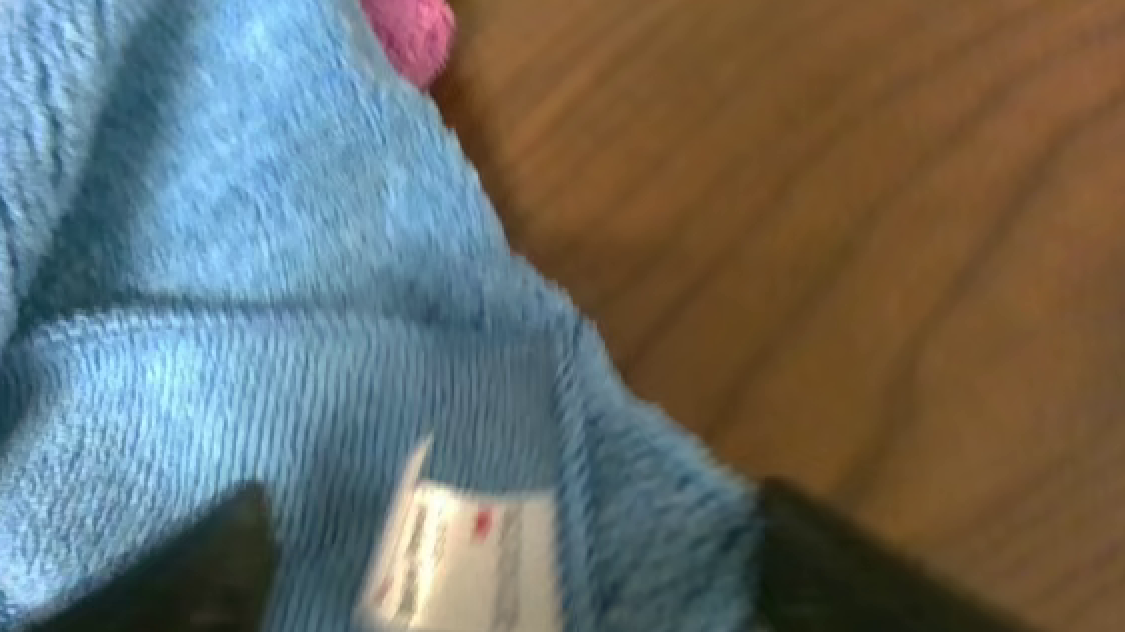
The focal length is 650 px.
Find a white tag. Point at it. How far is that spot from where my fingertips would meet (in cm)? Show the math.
Where the fingertips would meet: pixel (502, 531), depth ≈ 9.5 cm
White tag: pixel (458, 589), depth ≈ 9.0 cm
Ahead = object depth − fingertip depth = 9.0 − 9.5 = -0.5 cm
Right of the fingertips ≈ -0.6 cm
Down from the fingertips ≈ 0.6 cm
Straight-line distance = √(ahead² + right² + down²) = √((-0.5)² + (-0.6)² + 0.6²) = 1.0 cm
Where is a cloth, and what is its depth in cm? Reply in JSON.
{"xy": [210, 299], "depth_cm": 11.3}
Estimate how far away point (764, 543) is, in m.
0.091
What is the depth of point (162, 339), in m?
0.108
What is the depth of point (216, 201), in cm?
11.5
